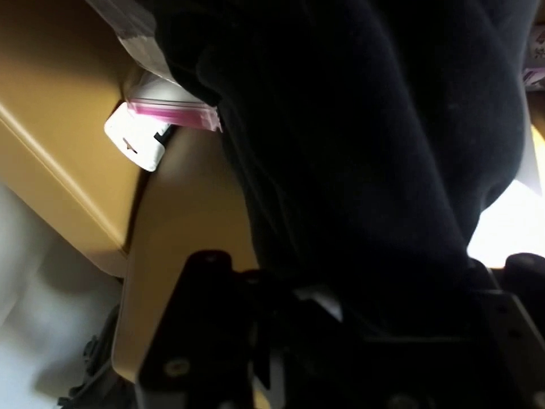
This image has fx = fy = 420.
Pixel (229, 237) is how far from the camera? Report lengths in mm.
557 millimeters.

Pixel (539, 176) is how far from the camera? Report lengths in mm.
420 millimeters.

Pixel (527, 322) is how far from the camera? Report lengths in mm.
89 millimeters.

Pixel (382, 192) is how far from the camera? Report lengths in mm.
99 millimeters.

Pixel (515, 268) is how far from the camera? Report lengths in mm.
120 millimeters.

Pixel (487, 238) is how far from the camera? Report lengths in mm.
417 millimeters.

